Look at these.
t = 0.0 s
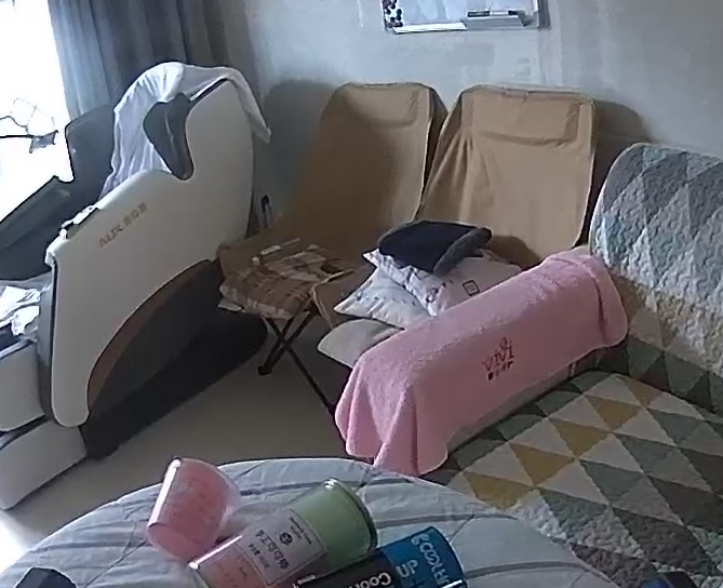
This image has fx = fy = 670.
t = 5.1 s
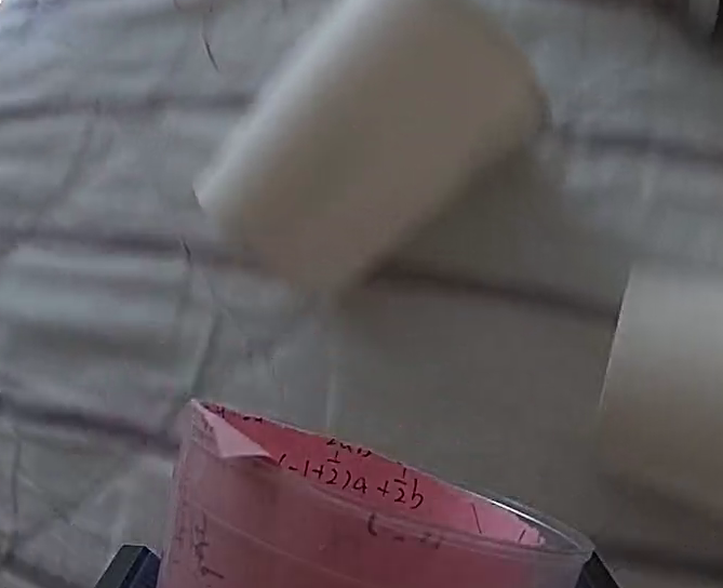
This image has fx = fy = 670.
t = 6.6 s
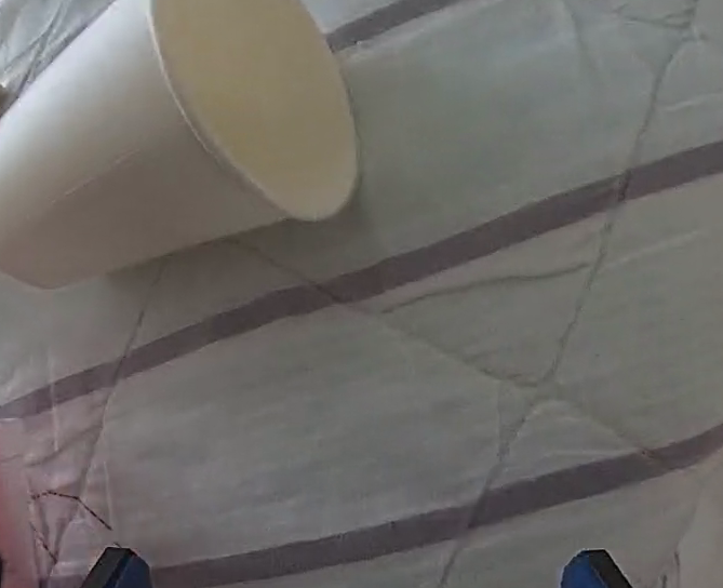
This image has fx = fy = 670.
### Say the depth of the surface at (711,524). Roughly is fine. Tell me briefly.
Roughly 2 feet from the viewpoint.

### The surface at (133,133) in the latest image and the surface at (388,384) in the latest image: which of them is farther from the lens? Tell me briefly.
It would be the surface at (388,384) in the latest image.

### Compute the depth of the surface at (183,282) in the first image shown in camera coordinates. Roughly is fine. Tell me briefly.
Looks like 6 feet.

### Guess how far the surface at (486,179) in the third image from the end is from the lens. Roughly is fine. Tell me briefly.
Its depth is about 6 feet.

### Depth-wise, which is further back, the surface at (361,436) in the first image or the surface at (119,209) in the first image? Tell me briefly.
It's the surface at (119,209) in the first image.

